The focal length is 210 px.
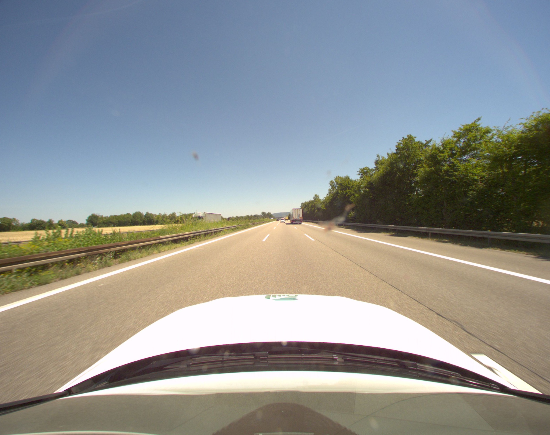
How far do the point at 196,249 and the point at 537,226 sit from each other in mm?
17254

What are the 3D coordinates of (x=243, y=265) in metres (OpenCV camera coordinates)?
(-1.16, 1.59, 6.74)

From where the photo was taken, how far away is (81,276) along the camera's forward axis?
5.74m

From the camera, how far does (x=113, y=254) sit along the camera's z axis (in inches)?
330

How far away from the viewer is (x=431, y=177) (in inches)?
646

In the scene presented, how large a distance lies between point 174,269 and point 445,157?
1856 cm

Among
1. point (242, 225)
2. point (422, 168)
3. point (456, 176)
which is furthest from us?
point (242, 225)

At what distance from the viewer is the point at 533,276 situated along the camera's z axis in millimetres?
5150

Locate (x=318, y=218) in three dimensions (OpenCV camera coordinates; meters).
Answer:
(12.94, 0.55, 67.14)

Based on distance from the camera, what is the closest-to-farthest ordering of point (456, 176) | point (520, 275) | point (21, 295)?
point (21, 295), point (520, 275), point (456, 176)

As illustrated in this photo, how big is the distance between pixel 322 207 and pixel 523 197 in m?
49.9

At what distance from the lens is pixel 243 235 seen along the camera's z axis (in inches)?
739

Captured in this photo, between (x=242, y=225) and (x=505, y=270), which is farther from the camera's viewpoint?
(x=242, y=225)

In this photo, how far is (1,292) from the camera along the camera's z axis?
170 inches

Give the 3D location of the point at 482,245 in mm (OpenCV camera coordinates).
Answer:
(10551, 1494, 10682)

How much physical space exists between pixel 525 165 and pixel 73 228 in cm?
2061

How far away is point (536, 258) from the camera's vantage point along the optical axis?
7.15 m

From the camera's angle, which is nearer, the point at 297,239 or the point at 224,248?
the point at 224,248

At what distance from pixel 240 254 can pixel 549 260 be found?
10868 millimetres

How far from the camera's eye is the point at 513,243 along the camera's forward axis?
34.7 ft

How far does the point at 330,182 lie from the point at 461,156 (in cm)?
3197

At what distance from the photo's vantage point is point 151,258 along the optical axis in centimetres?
825

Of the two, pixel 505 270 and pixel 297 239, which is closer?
pixel 505 270
